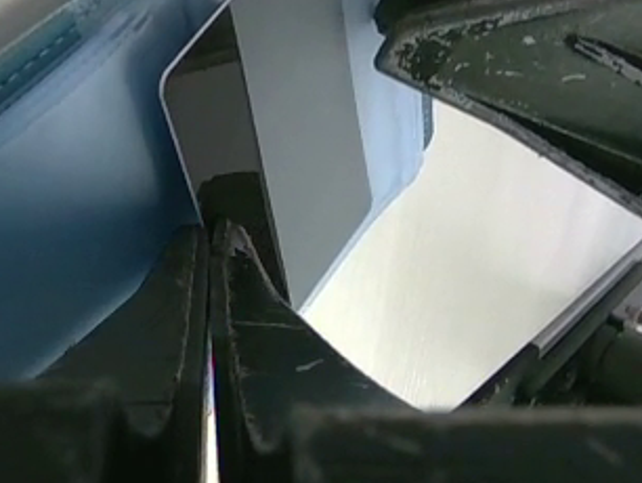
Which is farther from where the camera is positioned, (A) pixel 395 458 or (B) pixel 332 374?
(B) pixel 332 374

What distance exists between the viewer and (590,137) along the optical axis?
0.173 m

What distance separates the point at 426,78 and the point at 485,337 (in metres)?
0.221

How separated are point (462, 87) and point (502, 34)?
14 millimetres

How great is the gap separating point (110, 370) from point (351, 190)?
11.6 centimetres

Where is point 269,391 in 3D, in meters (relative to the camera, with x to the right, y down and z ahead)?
(-0.005, 0.014, 0.078)

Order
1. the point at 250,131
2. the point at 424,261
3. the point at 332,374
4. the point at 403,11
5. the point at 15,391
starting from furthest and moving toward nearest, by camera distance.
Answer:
the point at 424,261, the point at 403,11, the point at 250,131, the point at 332,374, the point at 15,391

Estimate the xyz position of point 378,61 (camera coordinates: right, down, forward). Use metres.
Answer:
(0.011, -0.036, 0.166)

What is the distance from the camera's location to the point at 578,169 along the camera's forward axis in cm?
17.3

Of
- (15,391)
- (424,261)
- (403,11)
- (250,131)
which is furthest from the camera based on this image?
(424,261)

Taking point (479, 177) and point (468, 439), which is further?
point (479, 177)

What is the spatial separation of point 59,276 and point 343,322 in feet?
0.429

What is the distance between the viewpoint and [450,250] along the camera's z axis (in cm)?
29.4

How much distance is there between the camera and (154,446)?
44mm

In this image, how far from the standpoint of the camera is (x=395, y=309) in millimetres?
274

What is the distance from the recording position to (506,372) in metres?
0.411

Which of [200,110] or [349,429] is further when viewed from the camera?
[200,110]

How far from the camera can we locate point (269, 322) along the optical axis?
0.099 meters

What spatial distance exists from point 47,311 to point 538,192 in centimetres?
26.4

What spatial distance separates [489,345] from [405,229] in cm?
13.7

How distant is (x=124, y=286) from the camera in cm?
13.8

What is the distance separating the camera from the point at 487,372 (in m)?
0.392

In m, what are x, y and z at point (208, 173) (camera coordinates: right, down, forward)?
(-0.020, -0.012, 0.144)
